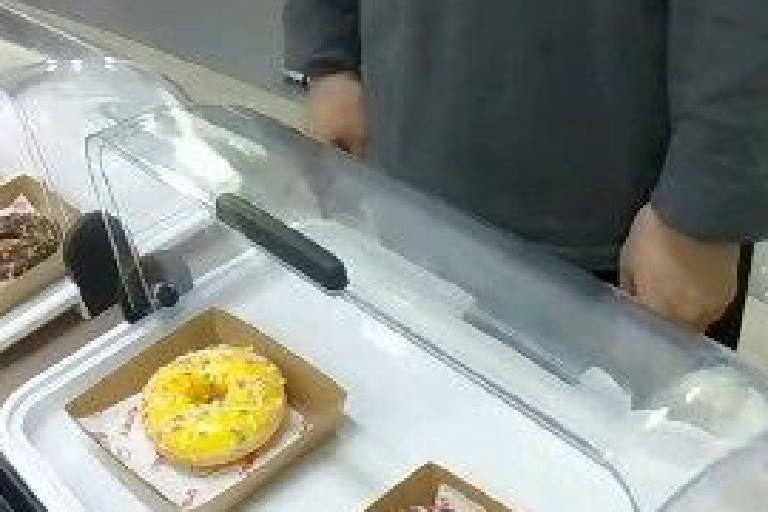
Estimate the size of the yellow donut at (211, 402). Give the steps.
True span ≈ 8.9 cm
Edges: (146, 408), (283, 408)
Apparent span = 283 - 146 = 137 px
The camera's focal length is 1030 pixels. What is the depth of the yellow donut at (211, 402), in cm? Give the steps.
Distance from the camera = focal length × true span / apparent span = 1030 × 8.9 / 137 = 66.9 cm
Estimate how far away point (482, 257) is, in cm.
46.3
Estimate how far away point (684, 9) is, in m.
0.565
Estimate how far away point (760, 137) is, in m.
0.566
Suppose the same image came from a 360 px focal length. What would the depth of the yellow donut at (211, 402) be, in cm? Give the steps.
Distance from the camera = focal length × true span / apparent span = 360 × 8.9 / 137 = 23.4 cm
